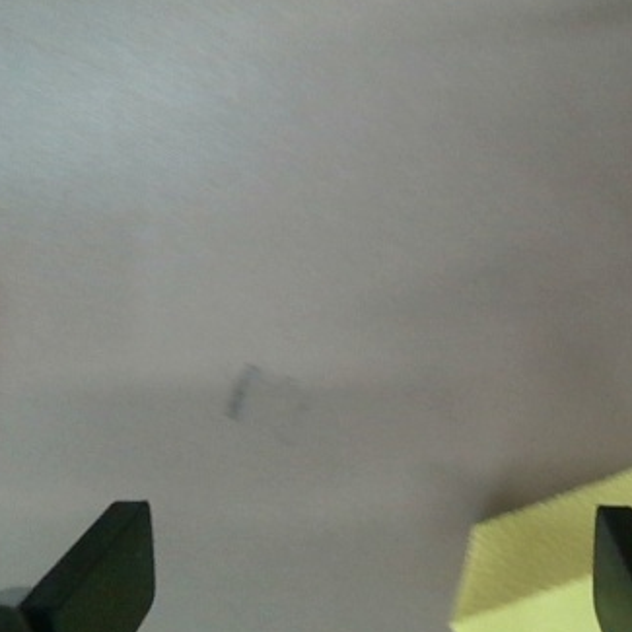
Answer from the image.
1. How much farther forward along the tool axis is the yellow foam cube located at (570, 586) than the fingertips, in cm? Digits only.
0.5
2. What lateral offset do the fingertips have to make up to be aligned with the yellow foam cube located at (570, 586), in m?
0.044 to the right
